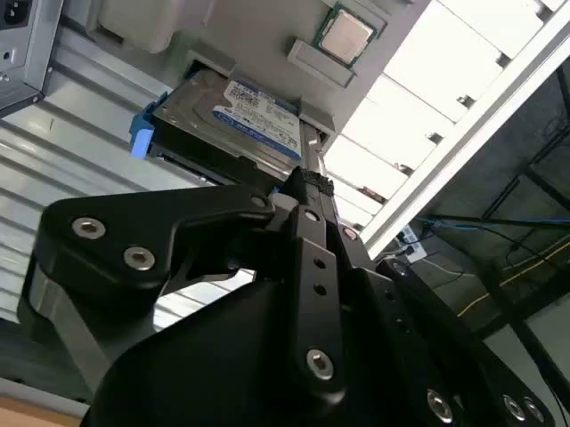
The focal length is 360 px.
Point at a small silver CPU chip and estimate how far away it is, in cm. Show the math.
Pixel: (346, 37)
Endpoints: (322, 23), (363, 50)
Span in the image = sqrt((363 - 322)**2 + (50 - 23)**2) = 49 px
Real span ~ 3.8 cm
Depth = focal length * real span / span in the image = 360 * 3.8 / 49 = 27.9 cm
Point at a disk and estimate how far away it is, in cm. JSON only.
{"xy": [236, 116], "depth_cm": 21.3}
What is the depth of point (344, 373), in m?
0.068
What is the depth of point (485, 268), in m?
1.429
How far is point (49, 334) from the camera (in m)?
0.079
